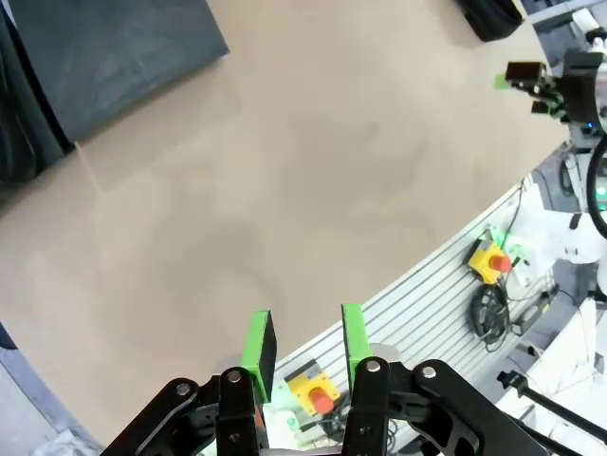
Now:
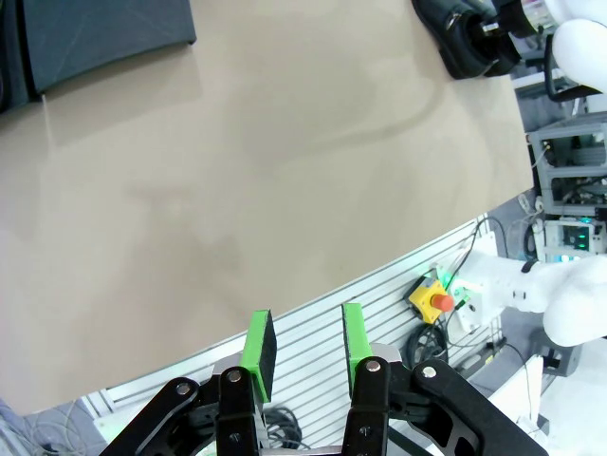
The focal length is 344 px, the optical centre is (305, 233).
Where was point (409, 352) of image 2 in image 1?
[474, 314]
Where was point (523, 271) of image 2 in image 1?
[571, 227]
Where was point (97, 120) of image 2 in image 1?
[141, 155]
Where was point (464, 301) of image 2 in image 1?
[519, 258]
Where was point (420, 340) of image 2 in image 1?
[483, 301]
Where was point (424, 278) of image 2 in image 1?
[480, 241]
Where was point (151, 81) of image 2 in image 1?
[188, 103]
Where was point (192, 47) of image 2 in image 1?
[224, 60]
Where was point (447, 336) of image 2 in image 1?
[506, 293]
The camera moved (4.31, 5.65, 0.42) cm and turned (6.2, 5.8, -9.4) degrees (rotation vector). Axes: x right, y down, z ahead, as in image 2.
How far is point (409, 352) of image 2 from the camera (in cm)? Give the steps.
In image 1: (474, 314)
Lens distortion: too large to triangulate
Depth by eye ≈ 76.1 cm
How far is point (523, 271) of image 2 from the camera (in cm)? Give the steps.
In image 1: (571, 227)
Lens distortion: too large to triangulate
Depth by eye ≈ 64.0 cm
